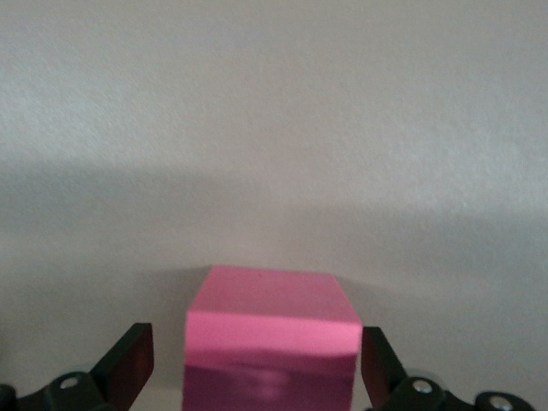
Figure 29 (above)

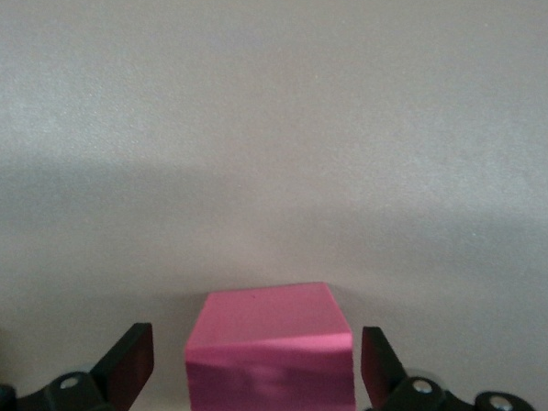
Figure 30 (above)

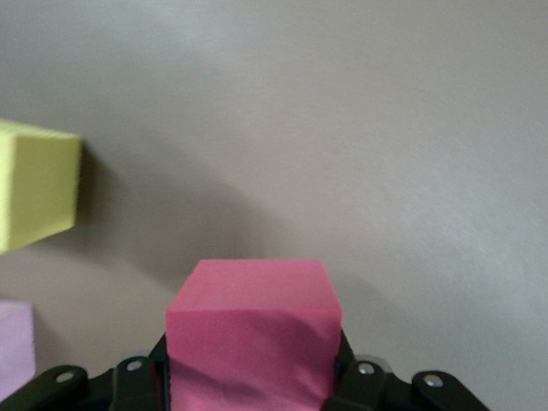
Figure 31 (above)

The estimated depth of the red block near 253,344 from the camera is 0.12 meters.
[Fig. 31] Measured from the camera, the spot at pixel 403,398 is 0.10 meters away.
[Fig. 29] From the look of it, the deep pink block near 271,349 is 0.12 meters from the camera.
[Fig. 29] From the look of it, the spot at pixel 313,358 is 0.12 meters from the camera.
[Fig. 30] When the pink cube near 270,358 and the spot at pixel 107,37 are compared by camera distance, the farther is the spot at pixel 107,37.
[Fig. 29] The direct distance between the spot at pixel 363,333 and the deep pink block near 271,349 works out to 0.05 meters.
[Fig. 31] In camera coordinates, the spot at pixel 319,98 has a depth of 0.22 meters.
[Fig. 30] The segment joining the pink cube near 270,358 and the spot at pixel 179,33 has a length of 0.15 meters.
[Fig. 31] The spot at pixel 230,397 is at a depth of 0.12 meters.
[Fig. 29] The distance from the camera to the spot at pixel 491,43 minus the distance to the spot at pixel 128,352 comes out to 0.04 meters.
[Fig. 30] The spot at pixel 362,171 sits 0.18 meters from the camera.
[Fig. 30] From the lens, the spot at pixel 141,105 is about 0.17 meters away.
